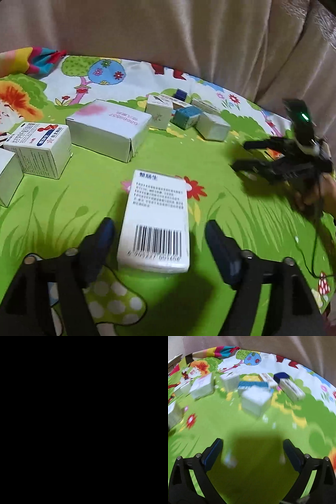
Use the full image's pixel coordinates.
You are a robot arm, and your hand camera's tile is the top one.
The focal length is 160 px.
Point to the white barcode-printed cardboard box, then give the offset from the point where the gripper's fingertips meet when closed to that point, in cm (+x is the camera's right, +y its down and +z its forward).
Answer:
(157, 222), offset (0.1, -1.2, -4.0)

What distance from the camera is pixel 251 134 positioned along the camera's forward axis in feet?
1.24

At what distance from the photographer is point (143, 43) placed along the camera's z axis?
313 mm

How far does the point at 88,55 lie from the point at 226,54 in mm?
380

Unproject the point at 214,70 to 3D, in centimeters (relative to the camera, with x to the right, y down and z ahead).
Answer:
(14.7, -30.1, 41.0)

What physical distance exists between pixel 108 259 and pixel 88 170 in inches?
3.61

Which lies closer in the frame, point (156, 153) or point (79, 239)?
point (79, 239)

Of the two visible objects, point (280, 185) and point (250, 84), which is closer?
point (280, 185)

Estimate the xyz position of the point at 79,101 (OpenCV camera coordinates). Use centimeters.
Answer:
(-16.9, -13.4, 25.9)

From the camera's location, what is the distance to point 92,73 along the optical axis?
0.33 m

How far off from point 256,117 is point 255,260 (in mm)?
527

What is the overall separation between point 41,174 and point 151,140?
148mm

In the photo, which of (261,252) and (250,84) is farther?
(250,84)

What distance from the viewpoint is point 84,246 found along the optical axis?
0.07 m

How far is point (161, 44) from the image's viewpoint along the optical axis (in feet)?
1.05

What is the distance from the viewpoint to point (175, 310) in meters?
0.08

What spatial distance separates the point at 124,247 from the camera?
0.236 feet

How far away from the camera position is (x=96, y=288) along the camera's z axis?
0.257 ft
